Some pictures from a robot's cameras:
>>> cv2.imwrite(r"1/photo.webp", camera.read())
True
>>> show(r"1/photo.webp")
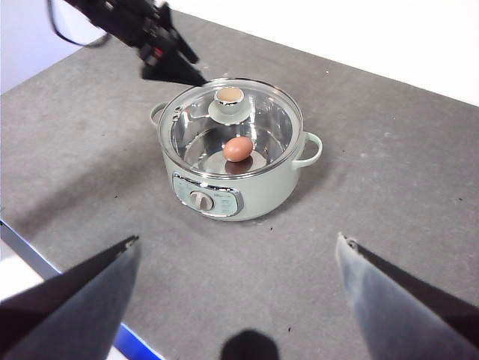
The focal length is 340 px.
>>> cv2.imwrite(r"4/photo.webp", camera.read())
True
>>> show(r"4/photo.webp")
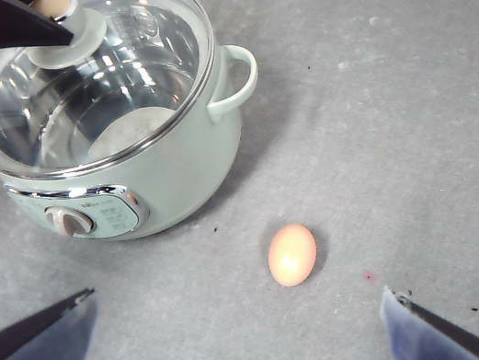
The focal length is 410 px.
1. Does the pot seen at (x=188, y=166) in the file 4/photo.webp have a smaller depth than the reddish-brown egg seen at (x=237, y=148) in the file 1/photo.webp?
yes
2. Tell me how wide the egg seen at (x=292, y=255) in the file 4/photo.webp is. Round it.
4 cm
